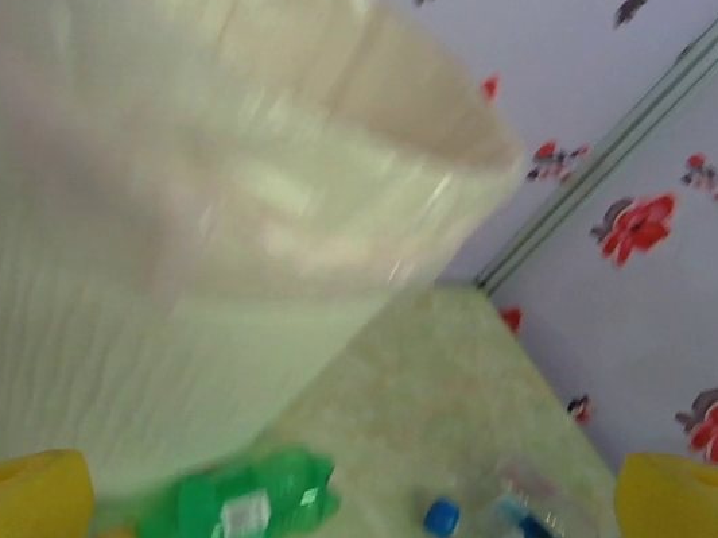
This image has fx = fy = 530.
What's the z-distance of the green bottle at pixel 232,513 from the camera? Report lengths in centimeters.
30.8 cm

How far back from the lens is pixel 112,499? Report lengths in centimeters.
33.1 cm

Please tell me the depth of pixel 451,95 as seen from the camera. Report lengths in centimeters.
34.6 cm

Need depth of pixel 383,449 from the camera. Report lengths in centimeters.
49.2 cm

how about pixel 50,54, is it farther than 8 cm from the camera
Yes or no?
yes

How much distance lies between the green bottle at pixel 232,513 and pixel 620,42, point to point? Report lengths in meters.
0.640 m

